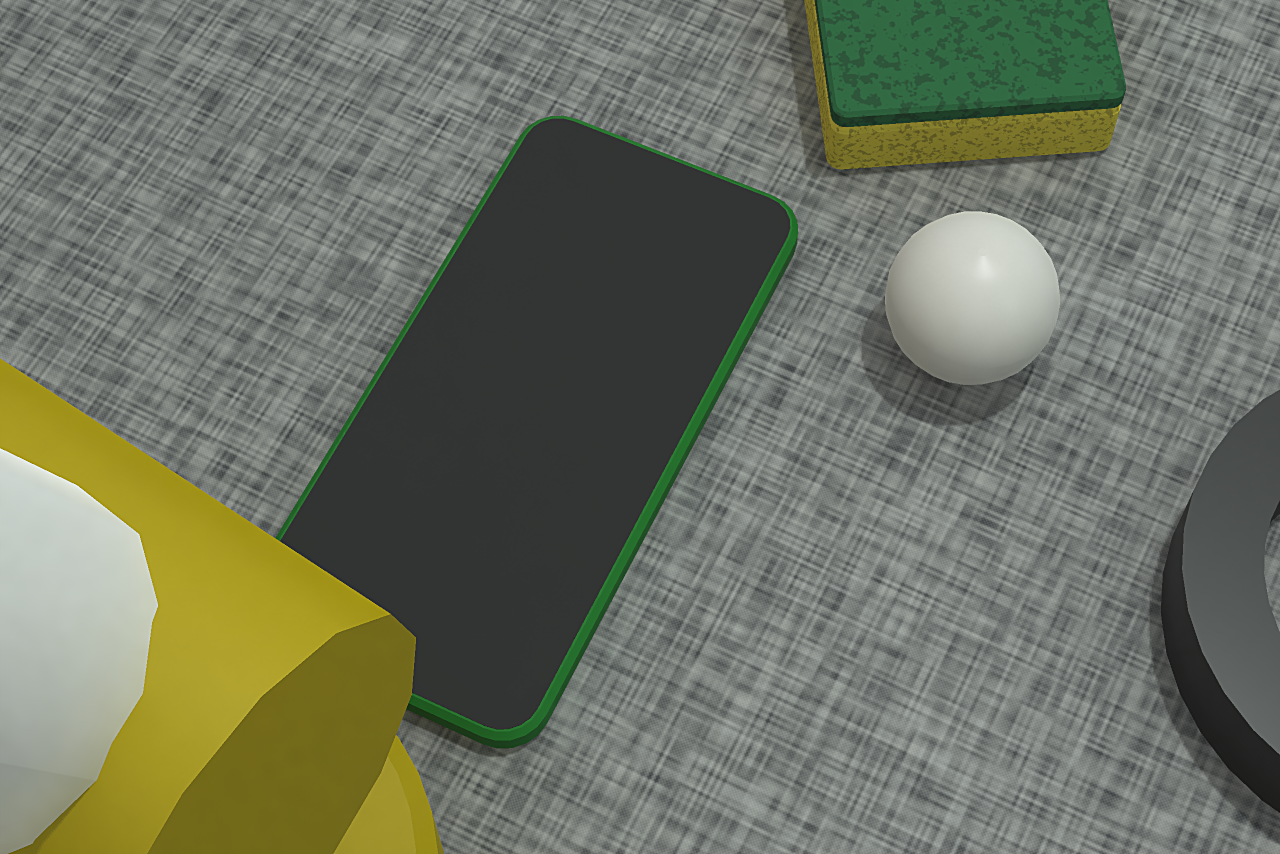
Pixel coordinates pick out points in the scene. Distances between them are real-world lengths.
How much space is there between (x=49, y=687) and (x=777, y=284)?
28.6cm

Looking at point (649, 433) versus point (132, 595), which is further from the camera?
point (649, 433)

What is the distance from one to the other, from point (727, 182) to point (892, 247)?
43 mm

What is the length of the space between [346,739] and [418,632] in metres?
0.141

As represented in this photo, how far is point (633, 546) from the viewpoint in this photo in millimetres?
509

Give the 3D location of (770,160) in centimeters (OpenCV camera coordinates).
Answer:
(3.2, -6.6, 56.5)

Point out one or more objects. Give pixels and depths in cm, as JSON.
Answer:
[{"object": "phone", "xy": [540, 414], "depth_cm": 52.3}]

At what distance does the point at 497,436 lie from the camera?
521 mm

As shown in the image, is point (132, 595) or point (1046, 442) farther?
point (1046, 442)

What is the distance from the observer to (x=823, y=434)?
0.529 m

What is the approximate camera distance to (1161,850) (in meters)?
0.482

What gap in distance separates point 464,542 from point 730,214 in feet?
0.348

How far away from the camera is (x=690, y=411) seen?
523 millimetres

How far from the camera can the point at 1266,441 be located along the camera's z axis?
500 millimetres

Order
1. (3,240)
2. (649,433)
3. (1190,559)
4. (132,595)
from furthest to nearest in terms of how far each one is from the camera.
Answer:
1. (3,240)
2. (649,433)
3. (1190,559)
4. (132,595)

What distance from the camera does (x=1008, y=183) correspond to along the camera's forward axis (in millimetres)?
561

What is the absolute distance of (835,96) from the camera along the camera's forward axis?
1.783 feet

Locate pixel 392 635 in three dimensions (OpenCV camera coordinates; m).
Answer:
(-0.038, 0.032, 0.351)
